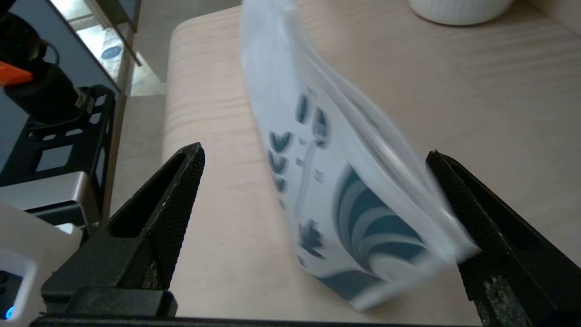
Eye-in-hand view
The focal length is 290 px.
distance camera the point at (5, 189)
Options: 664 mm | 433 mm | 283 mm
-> 433 mm
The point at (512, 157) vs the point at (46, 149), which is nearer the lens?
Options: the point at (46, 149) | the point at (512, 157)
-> the point at (512, 157)
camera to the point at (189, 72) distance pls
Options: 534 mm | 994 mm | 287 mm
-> 287 mm
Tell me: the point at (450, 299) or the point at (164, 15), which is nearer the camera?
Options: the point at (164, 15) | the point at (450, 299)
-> the point at (450, 299)
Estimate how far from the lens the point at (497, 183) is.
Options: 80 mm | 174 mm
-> 174 mm
